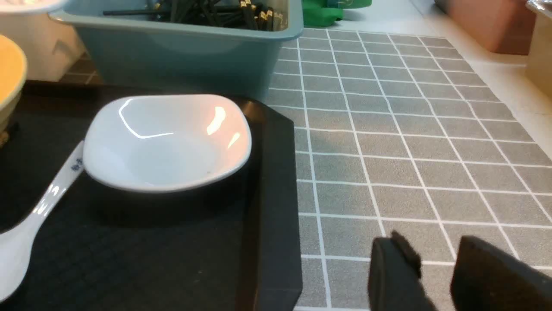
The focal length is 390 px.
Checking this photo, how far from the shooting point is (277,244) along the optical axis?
0.246 m

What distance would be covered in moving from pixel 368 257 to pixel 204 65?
9.26 inches

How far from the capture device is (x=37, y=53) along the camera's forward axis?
1.284 ft

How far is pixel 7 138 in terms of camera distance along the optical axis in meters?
0.340

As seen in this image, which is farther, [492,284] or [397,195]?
[397,195]

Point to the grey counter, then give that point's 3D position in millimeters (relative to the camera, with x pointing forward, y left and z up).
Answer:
[388, 151], at (385, -103, 11)

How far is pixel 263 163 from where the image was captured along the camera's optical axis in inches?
12.01

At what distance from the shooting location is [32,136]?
349 mm

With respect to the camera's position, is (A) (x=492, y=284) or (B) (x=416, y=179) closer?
(A) (x=492, y=284)

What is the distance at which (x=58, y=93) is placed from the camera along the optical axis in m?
0.399

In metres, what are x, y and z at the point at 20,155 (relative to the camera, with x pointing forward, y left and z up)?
(0.328, 0.220, 0.006)

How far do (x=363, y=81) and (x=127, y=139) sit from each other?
0.297 m

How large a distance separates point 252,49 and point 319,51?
0.725 feet

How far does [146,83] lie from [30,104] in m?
0.112

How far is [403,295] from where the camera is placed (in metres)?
0.083

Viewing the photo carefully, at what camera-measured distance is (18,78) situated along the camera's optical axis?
254 mm

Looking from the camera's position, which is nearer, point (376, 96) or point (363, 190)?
point (363, 190)

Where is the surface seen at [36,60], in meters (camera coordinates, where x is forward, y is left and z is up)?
(0.397, 0.250, 0.104)
